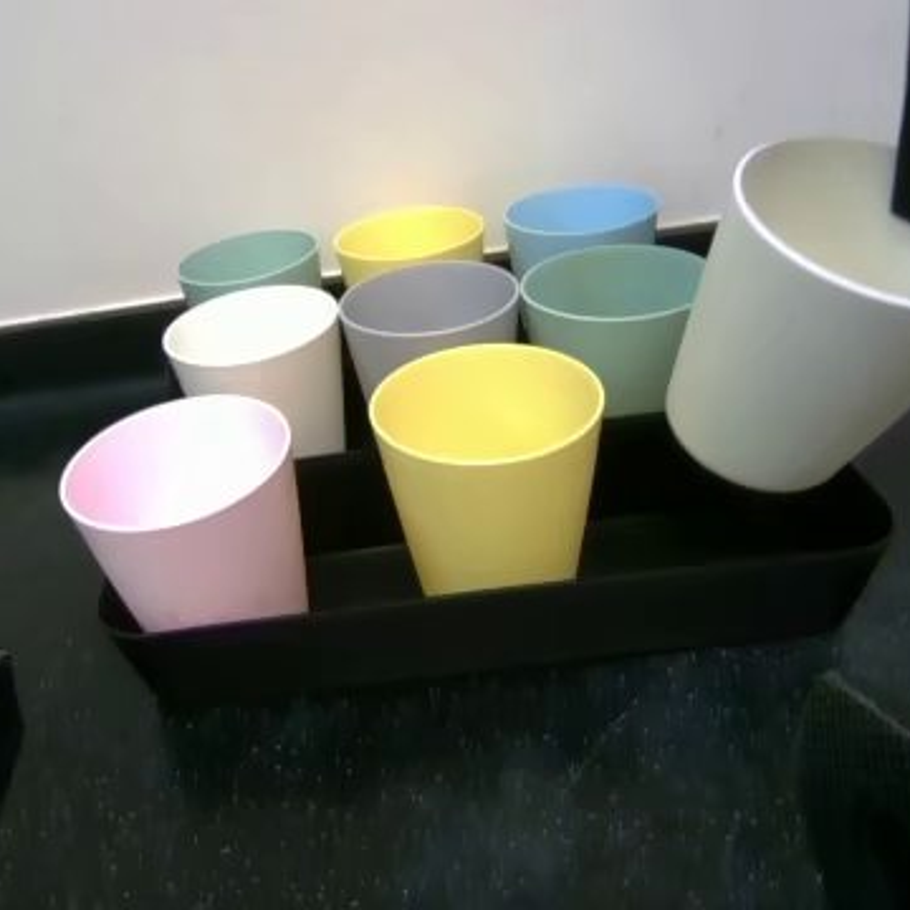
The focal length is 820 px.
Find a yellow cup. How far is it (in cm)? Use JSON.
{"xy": [486, 408], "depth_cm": 32.1}
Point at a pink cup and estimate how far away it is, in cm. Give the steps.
Pixel: (175, 481)
Endpoints: (167, 403), (197, 623)
Size in the image = sqrt((197 - 167)**2 + (623 - 403)**2) = 222 px
Real size ~ 8.4 cm
Distance = focal length * real size / size in the image = 820 * 8.4 / 222 = 31.0 cm
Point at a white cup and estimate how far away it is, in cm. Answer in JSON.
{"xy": [850, 302], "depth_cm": 21.4}
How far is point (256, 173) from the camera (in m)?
0.52
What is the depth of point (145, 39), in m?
0.47
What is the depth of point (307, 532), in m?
0.36
